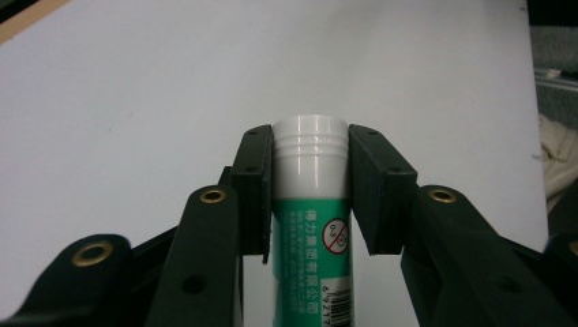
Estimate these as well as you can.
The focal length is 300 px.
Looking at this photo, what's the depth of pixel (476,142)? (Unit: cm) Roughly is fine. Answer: Close to 19 centimeters.
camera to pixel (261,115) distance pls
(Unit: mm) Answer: 222 millimeters, roughly.
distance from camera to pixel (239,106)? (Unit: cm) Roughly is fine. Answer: 23 centimeters from the camera.
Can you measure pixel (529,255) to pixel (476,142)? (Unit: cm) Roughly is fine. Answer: 15 centimeters
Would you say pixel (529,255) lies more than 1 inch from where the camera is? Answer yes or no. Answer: Yes.
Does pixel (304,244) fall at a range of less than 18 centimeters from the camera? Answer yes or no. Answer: Yes.
